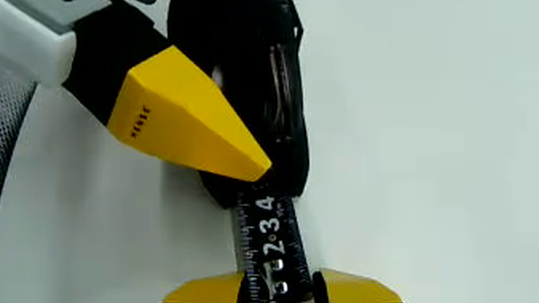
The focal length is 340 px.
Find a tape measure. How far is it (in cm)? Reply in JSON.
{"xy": [279, 281], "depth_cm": 10.8}
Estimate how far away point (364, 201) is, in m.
0.14
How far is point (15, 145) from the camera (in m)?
0.20
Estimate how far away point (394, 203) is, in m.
0.14
